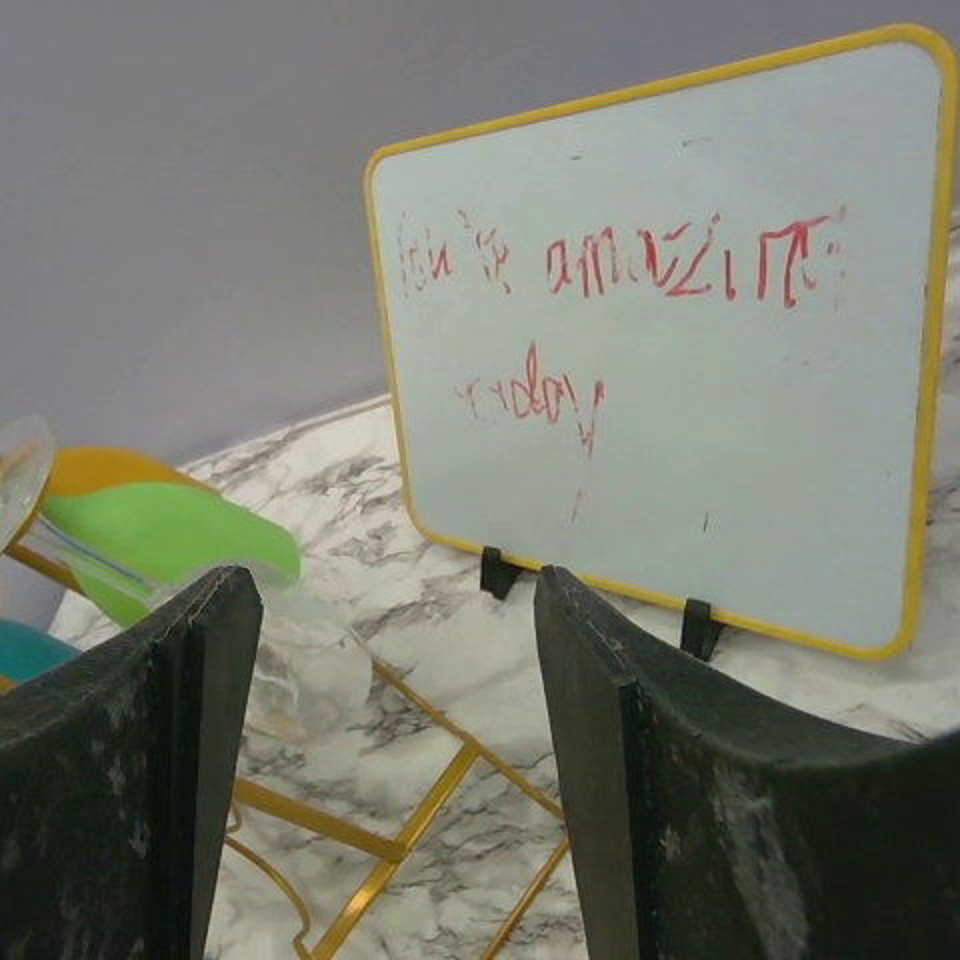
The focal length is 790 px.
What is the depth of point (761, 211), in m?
0.355
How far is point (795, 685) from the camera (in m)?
0.419
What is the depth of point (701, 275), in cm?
38.6
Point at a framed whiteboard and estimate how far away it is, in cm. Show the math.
Position in the image: (663, 295)
Opposite edges: (627, 592), (667, 80)
Apparent size = √((667 − 627)² + (592 − 80)²) = 514 px
Real size ≈ 27.9 cm
Depth = focal length × real size ÷ apparent size = 790 × 27.9 ÷ 514 = 42.9 cm
